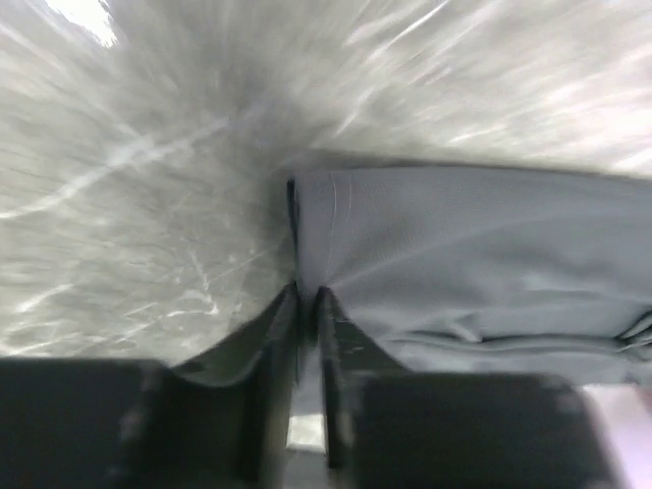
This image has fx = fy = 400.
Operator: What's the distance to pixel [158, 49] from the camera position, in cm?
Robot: 11.6
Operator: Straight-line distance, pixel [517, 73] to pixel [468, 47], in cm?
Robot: 2.7
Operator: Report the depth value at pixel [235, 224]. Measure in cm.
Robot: 16.8
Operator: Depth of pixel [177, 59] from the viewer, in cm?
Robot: 11.9
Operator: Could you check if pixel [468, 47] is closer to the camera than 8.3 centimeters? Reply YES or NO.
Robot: NO
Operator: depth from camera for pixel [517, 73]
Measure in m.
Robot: 0.154
